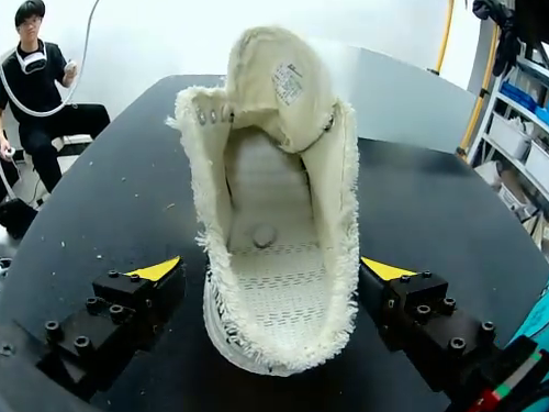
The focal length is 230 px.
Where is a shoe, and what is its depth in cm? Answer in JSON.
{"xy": [271, 252], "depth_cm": 14.7}
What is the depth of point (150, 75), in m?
1.299
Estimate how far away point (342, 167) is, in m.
0.115
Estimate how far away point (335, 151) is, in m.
0.123
